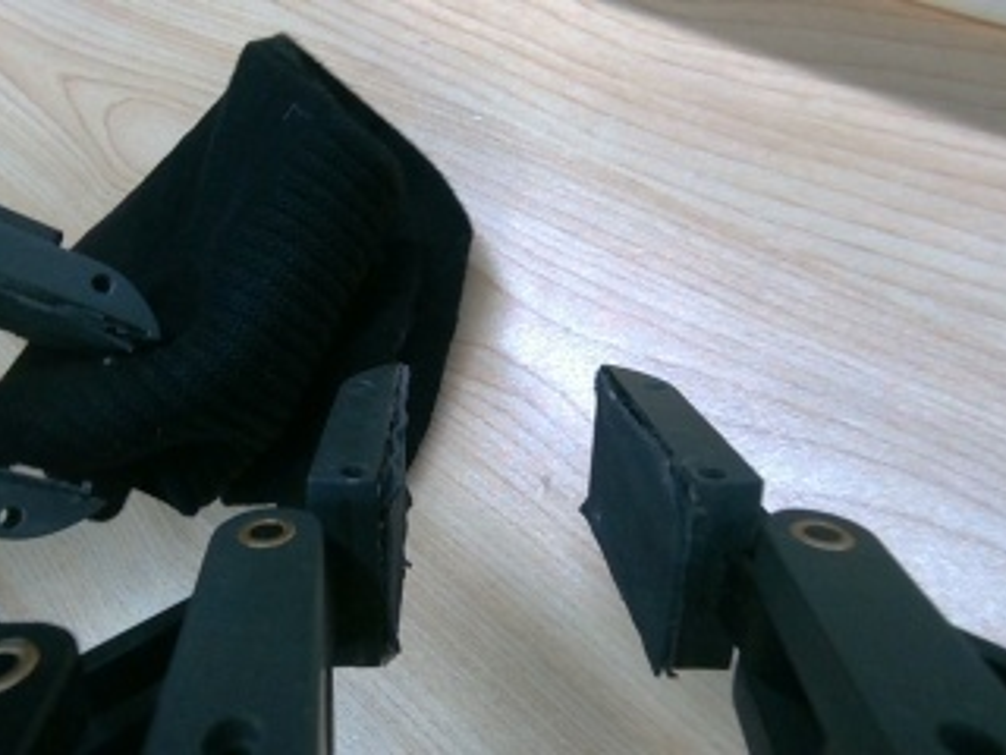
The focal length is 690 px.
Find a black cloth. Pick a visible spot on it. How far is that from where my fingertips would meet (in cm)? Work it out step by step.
Where the fingertips would meet: at (496, 416), depth ≈ 11.2 cm
Black cloth: at (287, 237), depth ≈ 12.6 cm
Forward = object depth - fingertip depth = 12.6 - 11.2 = 1.4 cm
Right of the fingertips ≈ -3.7 cm
Down from the fingertips ≈ -3.2 cm
Distance = √(forward² + right² + down²) = √(1.4² + (-3.7)² + (-3.2)²) = 5.1 cm
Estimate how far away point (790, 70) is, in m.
0.15
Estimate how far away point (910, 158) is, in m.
0.14
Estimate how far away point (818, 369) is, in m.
0.13
